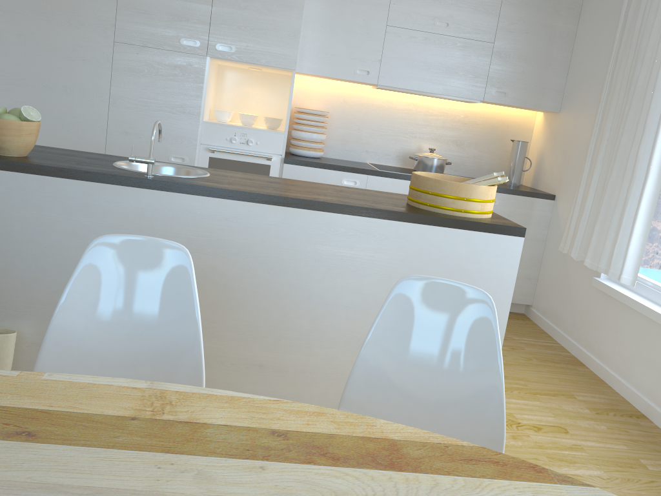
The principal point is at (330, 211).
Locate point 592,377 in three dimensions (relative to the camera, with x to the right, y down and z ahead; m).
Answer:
(1.54, 0.97, 3.36)

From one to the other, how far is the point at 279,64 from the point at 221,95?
30.1 inches

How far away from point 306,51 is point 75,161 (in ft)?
7.07

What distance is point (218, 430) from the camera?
0.98 meters

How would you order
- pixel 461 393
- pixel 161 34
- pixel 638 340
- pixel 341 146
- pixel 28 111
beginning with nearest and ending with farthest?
1. pixel 461 393
2. pixel 28 111
3. pixel 638 340
4. pixel 161 34
5. pixel 341 146

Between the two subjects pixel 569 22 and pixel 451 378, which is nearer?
pixel 451 378

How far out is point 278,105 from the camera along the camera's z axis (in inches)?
176

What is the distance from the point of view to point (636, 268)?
3102mm

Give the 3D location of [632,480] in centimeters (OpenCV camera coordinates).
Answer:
(124, 110, 234)

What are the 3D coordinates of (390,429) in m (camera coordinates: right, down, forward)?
(0.11, 0.40, 1.06)

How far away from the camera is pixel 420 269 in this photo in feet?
7.57

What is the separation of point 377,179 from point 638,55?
176cm

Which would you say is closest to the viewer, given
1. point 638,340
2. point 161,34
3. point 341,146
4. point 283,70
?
point 638,340

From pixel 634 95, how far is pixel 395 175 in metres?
1.56

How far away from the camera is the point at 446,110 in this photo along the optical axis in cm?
461

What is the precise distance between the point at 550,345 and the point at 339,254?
221 cm

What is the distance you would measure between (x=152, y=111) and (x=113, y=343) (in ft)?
8.68

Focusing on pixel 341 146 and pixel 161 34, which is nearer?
pixel 161 34

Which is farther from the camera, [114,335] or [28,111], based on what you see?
[28,111]

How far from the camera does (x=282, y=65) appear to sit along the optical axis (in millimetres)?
3862

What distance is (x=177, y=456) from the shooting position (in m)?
0.89

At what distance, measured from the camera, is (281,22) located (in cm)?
381

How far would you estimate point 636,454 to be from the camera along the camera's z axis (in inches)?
100
